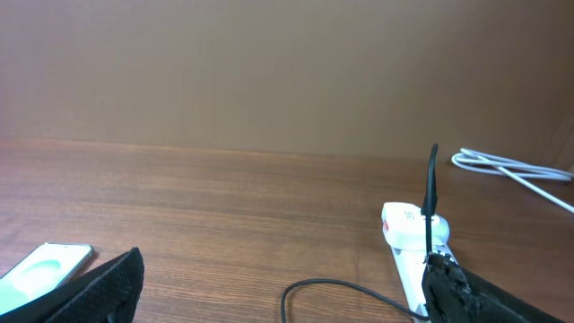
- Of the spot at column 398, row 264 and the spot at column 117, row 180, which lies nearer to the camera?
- The spot at column 398, row 264.
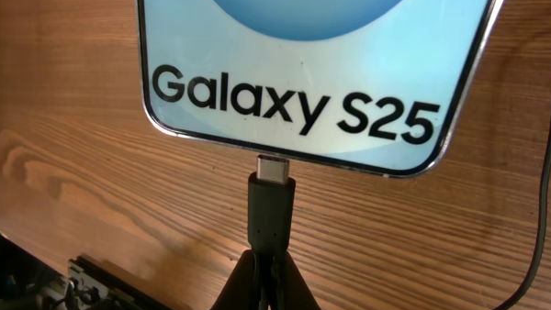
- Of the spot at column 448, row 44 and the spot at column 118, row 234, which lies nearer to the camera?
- The spot at column 448, row 44.
